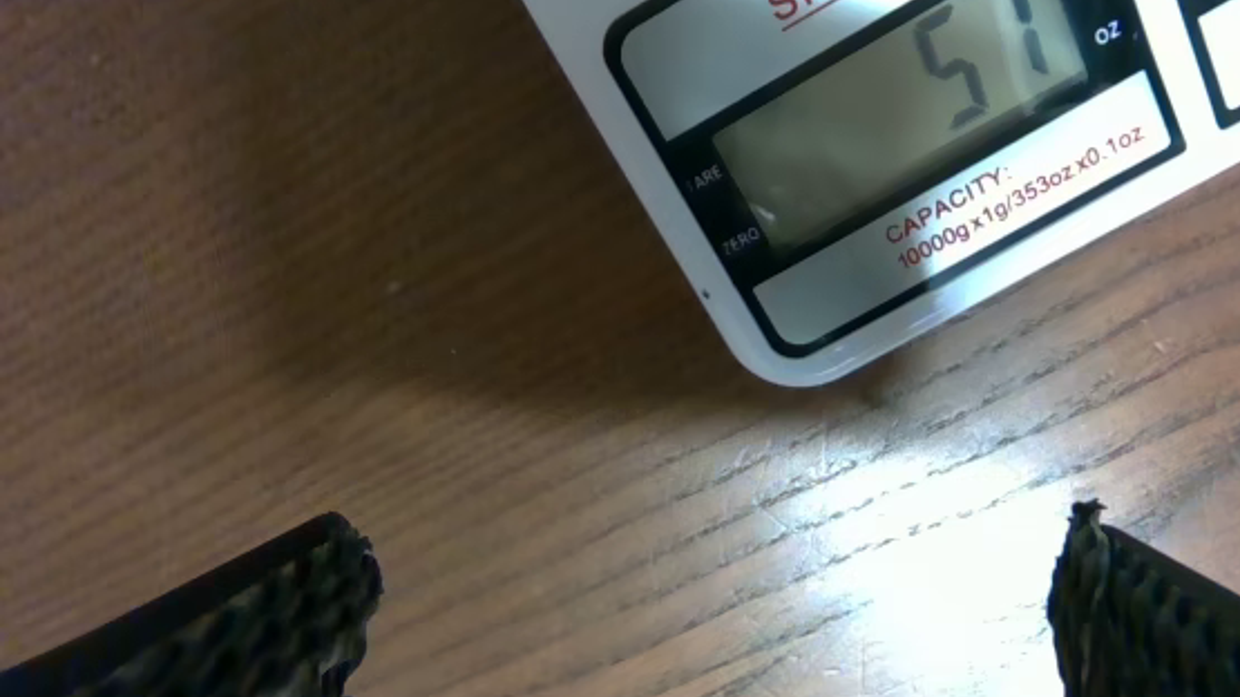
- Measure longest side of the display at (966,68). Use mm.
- That's around 51 millimeters.
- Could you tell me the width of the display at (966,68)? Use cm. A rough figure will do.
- 2 centimeters
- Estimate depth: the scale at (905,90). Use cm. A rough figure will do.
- Roughly 10 centimeters from the viewpoint.
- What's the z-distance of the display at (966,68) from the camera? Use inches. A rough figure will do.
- Maybe 4 inches.
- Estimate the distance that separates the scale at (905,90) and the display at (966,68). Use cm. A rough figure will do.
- 1 centimeter
